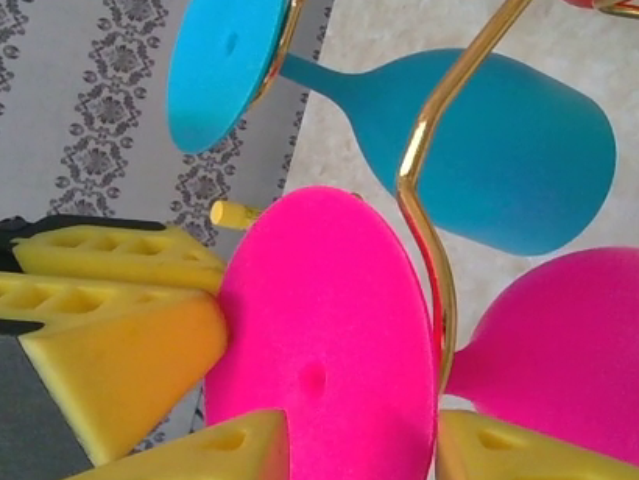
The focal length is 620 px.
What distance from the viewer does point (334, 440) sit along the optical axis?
0.356 feet

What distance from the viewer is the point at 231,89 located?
18.2 cm

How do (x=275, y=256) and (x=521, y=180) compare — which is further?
(x=521, y=180)

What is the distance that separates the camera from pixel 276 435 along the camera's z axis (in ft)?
0.275

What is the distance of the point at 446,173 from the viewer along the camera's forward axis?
0.221 metres

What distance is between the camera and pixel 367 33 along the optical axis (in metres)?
0.664

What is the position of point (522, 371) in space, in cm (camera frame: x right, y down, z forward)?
(5.0, 3.2, 14.9)

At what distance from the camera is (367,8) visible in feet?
2.206

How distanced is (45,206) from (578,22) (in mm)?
565

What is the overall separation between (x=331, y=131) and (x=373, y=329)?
60.3cm

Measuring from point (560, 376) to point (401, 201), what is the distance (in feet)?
0.227

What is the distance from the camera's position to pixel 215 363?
14.7cm

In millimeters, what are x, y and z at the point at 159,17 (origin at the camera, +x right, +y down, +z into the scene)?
(-183, -255, 703)

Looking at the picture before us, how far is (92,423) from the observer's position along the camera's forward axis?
0.131 metres

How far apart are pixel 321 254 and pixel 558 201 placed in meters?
0.158

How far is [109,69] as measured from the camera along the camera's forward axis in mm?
688

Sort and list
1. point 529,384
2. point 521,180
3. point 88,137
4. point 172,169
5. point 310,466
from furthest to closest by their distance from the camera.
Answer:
point 172,169, point 88,137, point 521,180, point 529,384, point 310,466

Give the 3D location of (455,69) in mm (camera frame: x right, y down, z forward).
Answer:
(26, -33, 115)

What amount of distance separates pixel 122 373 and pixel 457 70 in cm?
9.2

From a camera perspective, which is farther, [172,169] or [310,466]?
[172,169]

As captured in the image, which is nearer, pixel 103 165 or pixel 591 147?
pixel 591 147

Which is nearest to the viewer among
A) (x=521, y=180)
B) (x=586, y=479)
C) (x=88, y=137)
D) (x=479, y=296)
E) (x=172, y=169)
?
(x=586, y=479)

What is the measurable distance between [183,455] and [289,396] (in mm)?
47
